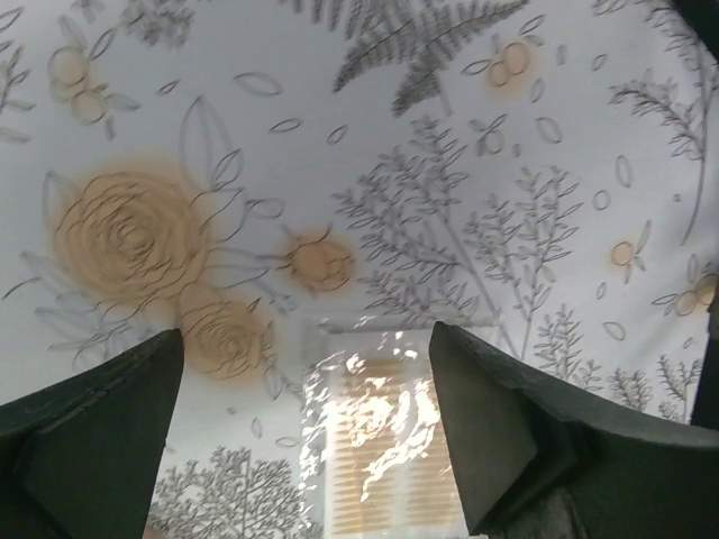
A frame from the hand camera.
- Estimate the distance between the camera and the spot at (33,381). A rough figure will do.
- 140mm.
- The spot at (424,330) — depth? A rough figure will do.
- 167mm.
- Length of the straight line joining the spot at (48,356) and the spot at (105,190)? A rough figure will do.
- 55mm.
- How far away from the viewer does the spot at (411,112) sit? A rough figure will do.
- 145mm.
- Length of the straight line joining the spot at (33,381) and the spot at (424,330)? A rough figure will do.
- 126mm.
